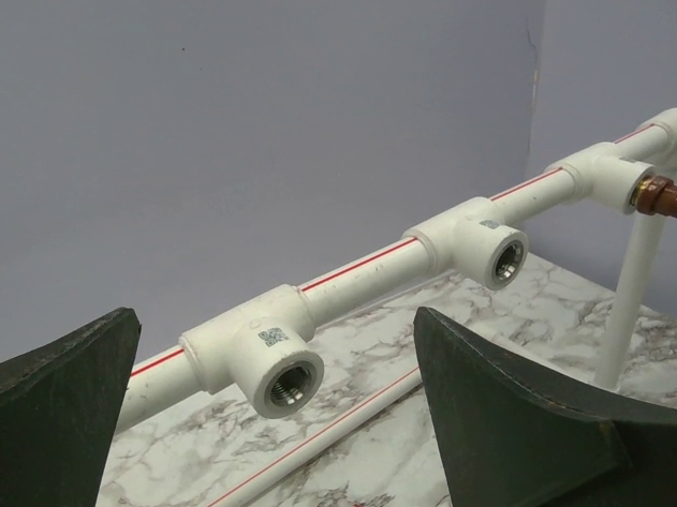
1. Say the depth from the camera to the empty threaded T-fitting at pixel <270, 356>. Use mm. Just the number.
206
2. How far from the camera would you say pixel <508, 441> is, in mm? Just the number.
90
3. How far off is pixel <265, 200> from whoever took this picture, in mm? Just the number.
689
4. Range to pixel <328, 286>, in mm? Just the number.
261
